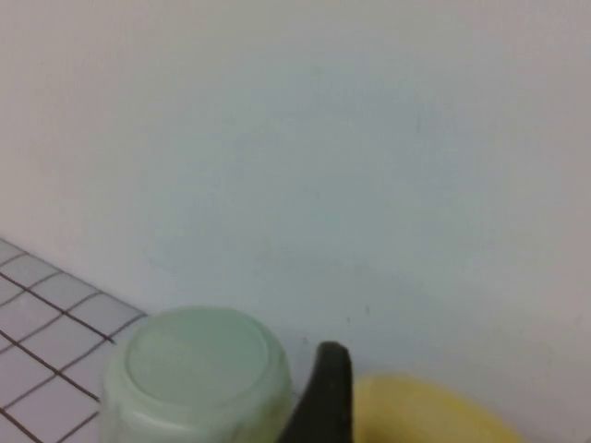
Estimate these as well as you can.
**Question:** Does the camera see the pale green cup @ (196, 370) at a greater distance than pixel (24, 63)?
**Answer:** No

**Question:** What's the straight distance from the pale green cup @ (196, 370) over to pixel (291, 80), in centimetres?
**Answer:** 13.1 cm

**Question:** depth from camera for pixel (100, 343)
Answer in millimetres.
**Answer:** 385 mm

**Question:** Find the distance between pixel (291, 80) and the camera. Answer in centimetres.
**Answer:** 24.8 cm

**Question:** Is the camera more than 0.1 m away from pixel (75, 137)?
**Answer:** Yes

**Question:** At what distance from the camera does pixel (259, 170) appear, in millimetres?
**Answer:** 279 mm

